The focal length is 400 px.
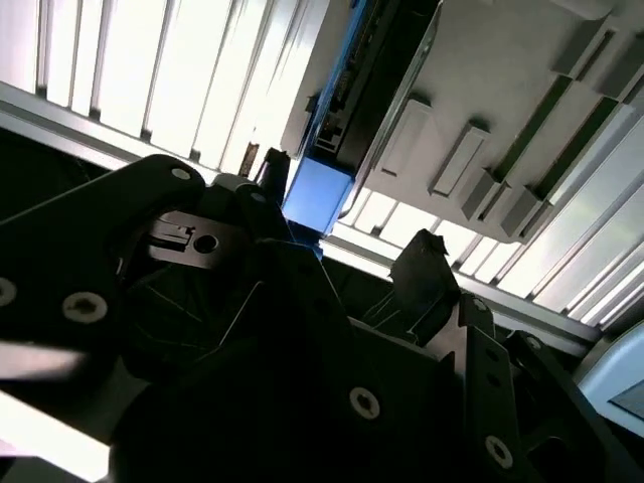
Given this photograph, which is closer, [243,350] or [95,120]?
[243,350]

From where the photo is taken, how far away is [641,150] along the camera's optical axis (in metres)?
0.29

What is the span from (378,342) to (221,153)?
0.843 ft

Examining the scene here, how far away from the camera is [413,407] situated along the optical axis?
77 mm

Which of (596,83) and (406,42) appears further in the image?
(596,83)

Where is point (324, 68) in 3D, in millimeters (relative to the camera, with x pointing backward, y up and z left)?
(-269, 115, -3)

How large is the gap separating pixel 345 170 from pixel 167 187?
0.07m

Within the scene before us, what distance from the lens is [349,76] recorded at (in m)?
0.13

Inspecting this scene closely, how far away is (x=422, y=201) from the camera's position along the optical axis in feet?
1.02

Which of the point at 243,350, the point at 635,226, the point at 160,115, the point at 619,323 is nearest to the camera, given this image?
the point at 243,350

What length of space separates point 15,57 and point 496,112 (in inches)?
13.50

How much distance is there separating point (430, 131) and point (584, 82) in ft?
0.33

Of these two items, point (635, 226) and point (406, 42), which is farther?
point (635, 226)

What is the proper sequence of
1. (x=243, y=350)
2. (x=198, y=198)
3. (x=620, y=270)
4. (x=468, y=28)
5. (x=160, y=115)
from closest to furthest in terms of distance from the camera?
1. (x=243, y=350)
2. (x=198, y=198)
3. (x=468, y=28)
4. (x=160, y=115)
5. (x=620, y=270)

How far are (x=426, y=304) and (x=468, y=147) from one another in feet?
0.62

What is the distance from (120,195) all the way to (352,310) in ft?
4.62

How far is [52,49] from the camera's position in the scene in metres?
0.28

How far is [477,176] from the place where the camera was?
0.29 metres

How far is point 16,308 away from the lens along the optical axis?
0.182 ft

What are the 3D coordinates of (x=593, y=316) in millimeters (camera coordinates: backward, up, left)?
(-370, -73, -257)

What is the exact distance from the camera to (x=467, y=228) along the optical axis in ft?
1.08

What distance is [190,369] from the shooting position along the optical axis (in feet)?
0.22

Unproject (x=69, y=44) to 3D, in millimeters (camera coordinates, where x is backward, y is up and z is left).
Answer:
(-276, 136, 175)
